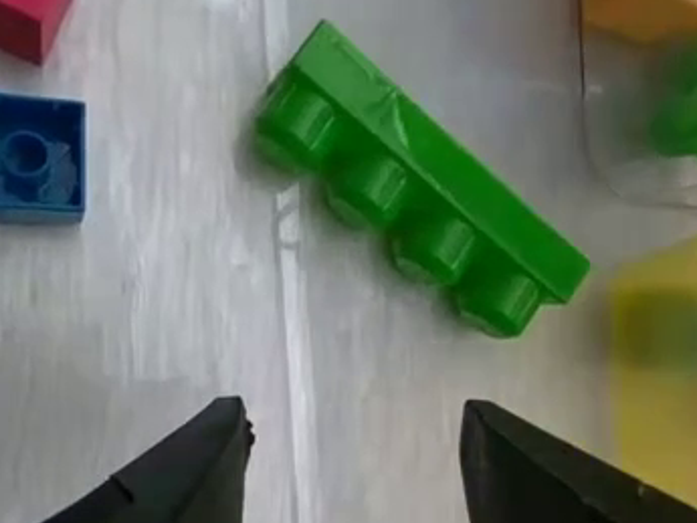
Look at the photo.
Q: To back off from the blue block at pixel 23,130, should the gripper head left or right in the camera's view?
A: right
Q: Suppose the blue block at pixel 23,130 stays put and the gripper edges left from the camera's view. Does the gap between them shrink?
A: yes
